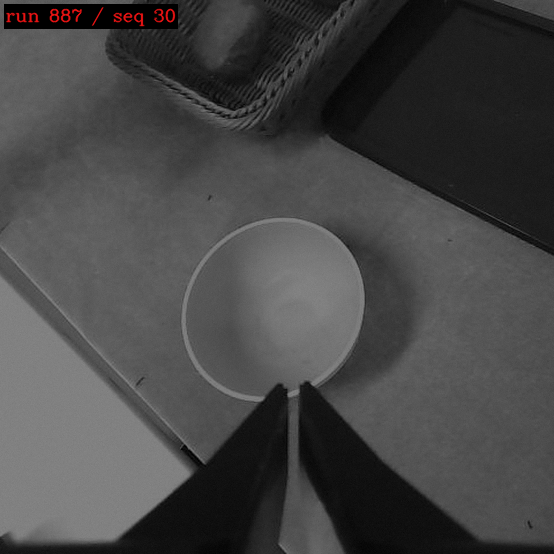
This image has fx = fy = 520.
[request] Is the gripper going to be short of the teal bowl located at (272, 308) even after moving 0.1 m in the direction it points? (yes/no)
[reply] yes
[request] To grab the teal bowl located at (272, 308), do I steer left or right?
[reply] left
